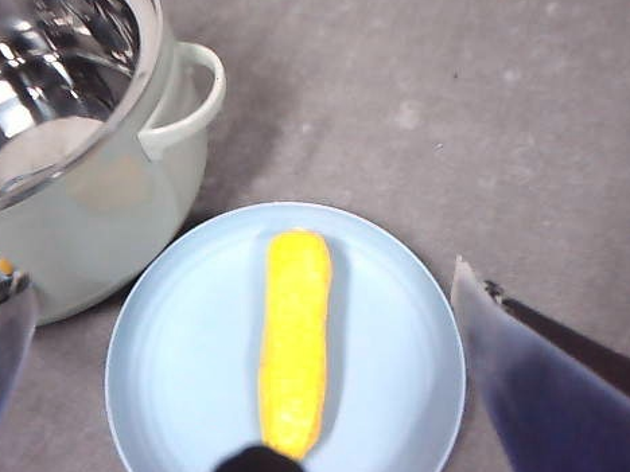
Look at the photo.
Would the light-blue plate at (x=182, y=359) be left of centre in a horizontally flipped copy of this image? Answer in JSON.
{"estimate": "no"}
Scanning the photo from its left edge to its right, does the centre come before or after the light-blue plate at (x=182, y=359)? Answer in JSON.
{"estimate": "after"}
